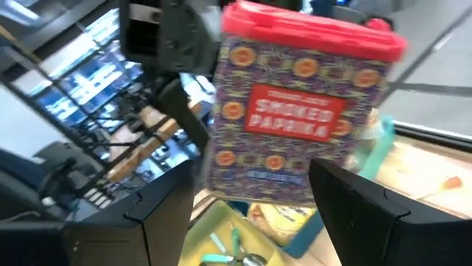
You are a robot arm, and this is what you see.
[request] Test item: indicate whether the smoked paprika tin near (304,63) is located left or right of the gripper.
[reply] right
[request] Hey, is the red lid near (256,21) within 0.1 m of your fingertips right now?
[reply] yes
